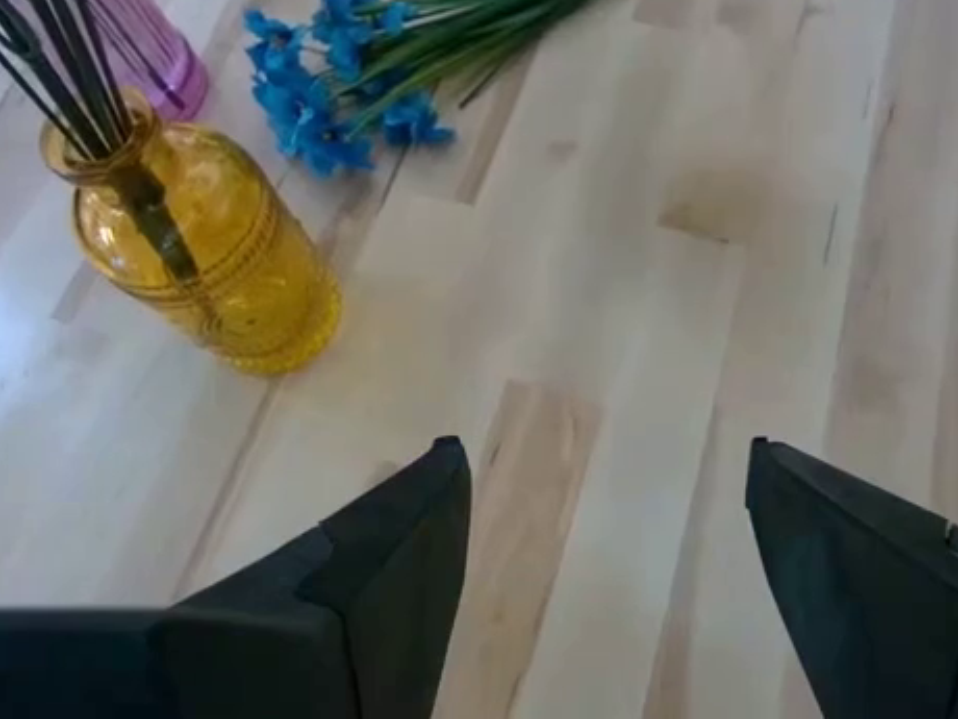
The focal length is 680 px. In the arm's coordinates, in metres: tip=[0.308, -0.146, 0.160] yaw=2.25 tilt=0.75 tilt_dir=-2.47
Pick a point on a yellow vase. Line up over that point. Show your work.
Yellow vase: pixel (192, 236)
Going straight down, the gripper lands at: (577, 567)
Gap right in the image ≈ -0.129 m
Gap up in the image ≈ 0.096 m
Image right, in the arm's axes = (cos(yaw), sin(yaw)) = (cos(2.25), sin(2.25)) = (-0.628, 0.778)
Image up, in the arm's axes = (-sin(yaw), cos(yaw)) = (-0.778, -0.628)
Move = gap right * image right + gap up * image up = -0.129 * (-0.628, 0.778) + 0.096 * (-0.778, -0.628) = (0.006, -0.161) m
Target = tip + move = (0.308, -0.146) + (0.006, -0.161) = (0.314, -0.307) m
Distance to move = sqrt(0.006^2 + (-0.161)^2) = 0.161 m
Lined up before the move (within 0.02 m)? 0.161 >= 0.02, so no
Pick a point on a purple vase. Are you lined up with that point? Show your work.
Purple vase: pixel (155, 61)
Going straight down, the gripper lands at: (577, 567)
Gap right in the image ≈ -0.207 m
Gap up in the image ≈ 0.238 m
Image right, in the arm's axes = (cos(yaw), sin(yaw)) = (cos(2.25), sin(2.25)) = (-0.628, 0.778)
Image up, in the arm's axes = (-sin(yaw), cos(yaw)) = (-0.778, -0.628)
Move = gap right * image right + gap up * image up = -0.207 * (-0.628, 0.778) + 0.238 * (-0.778, -0.628) = (-0.055, -0.311) m
Target = tip + move = (0.308, -0.146) + (-0.055, -0.311) = (0.253, -0.457) m
Distance to move = sqrt((-0.055)^2 + (-0.311)^2) = 0.316 m
Lined up (within 0.02 m)? 0.316 >= 0.02, so no
